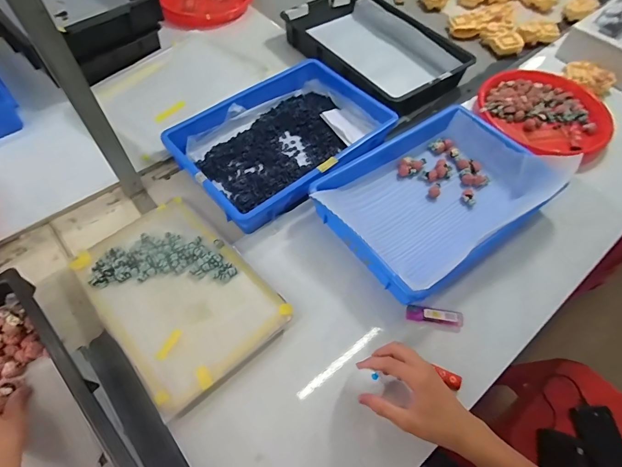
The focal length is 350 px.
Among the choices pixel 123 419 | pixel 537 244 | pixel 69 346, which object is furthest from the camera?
pixel 537 244

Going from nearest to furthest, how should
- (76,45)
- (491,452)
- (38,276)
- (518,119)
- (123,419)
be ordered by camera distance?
1. (491,452)
2. (123,419)
3. (38,276)
4. (76,45)
5. (518,119)

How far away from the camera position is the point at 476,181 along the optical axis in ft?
2.137

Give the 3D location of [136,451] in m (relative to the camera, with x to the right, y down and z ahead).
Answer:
(-0.210, 0.262, 0.401)

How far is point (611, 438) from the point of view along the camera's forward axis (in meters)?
0.687

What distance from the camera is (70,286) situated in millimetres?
531

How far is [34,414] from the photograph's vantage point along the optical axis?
1.329ft

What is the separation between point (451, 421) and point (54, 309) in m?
0.555

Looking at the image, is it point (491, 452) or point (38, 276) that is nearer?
point (491, 452)

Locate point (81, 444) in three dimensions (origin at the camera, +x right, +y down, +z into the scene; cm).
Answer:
(-27.7, 25.5, 40.0)

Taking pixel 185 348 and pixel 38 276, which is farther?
pixel 38 276

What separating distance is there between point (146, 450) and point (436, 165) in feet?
2.078

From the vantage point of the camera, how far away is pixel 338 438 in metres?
0.419

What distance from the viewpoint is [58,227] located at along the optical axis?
1.886 ft

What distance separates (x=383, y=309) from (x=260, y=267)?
0.196 meters

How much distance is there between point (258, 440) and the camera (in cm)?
41.3

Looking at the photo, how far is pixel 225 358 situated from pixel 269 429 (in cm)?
10.3

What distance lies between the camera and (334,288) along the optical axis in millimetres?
526

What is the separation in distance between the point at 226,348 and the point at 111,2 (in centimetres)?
82.8

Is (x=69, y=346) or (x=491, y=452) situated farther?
(x=69, y=346)

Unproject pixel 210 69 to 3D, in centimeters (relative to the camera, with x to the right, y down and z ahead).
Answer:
(-22.2, -35.7, 78.3)

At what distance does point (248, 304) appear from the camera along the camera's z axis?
0.492m

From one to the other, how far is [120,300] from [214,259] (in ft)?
0.475
